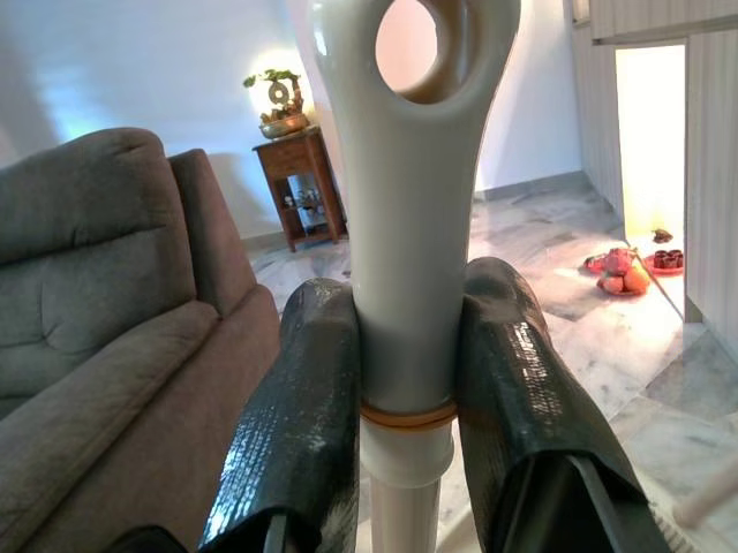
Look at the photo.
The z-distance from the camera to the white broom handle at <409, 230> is 7cm.
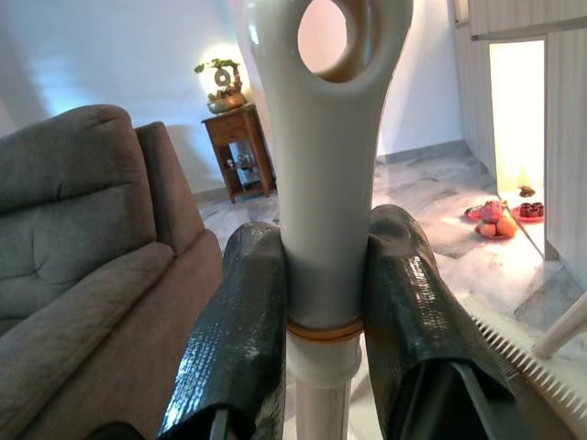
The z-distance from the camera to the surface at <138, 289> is 83cm.
